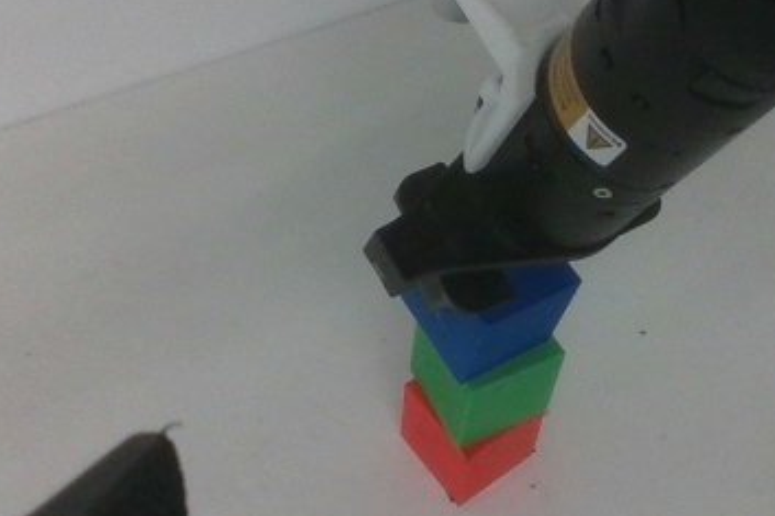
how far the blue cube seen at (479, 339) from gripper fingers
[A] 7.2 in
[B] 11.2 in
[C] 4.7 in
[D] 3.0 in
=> B
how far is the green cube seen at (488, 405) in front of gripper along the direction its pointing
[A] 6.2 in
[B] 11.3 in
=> B
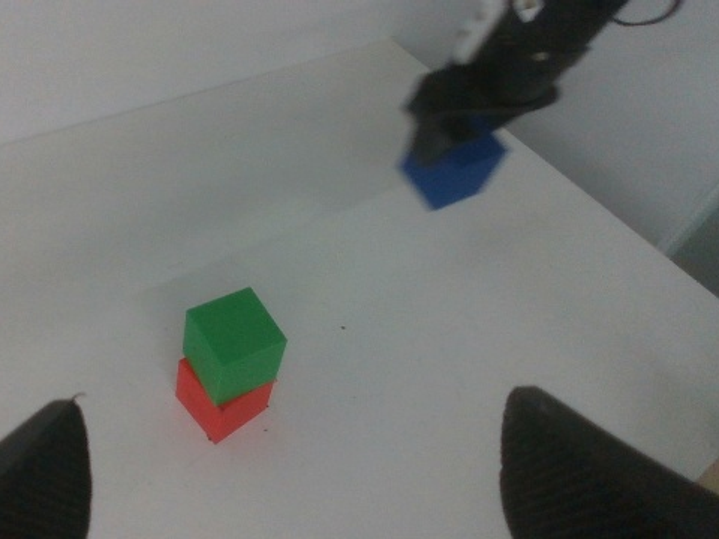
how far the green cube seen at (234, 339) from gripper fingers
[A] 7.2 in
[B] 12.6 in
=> B
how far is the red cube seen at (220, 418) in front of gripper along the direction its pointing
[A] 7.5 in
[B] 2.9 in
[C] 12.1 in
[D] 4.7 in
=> C
